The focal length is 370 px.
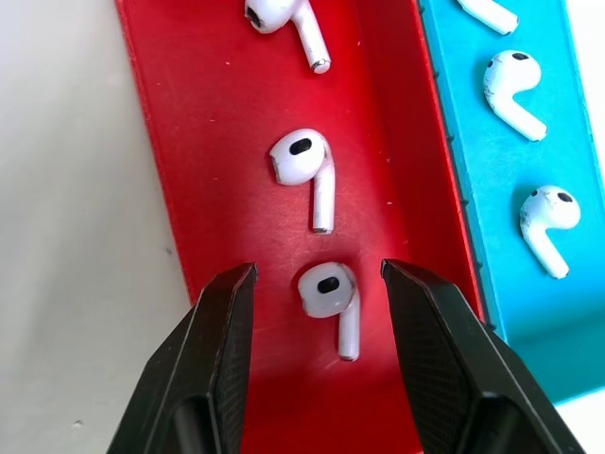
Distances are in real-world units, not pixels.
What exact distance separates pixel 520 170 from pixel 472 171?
20 millimetres

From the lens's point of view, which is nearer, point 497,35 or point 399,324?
point 399,324

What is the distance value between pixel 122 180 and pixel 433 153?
0.314 ft

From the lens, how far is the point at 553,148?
0.139 m

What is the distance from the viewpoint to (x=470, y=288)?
4.26 inches

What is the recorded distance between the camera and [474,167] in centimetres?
13.4

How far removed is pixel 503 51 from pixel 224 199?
0.376 ft

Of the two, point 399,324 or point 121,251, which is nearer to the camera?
point 399,324

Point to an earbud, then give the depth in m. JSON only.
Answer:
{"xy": [330, 296], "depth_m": 0.118}

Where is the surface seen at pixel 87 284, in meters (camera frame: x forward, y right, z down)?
(0.114, -0.065, 0.018)

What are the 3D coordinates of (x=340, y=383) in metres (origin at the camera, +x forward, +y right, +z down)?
(0.123, 0.014, 0.052)

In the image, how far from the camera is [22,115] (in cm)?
11.0

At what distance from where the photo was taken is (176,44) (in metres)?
0.115

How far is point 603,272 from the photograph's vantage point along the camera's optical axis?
14.3cm

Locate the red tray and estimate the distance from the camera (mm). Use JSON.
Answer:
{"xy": [189, 141], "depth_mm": 117}

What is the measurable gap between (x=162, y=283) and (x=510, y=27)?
0.492 ft

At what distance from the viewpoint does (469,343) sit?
0.063m

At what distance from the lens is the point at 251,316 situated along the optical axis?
0.301 ft
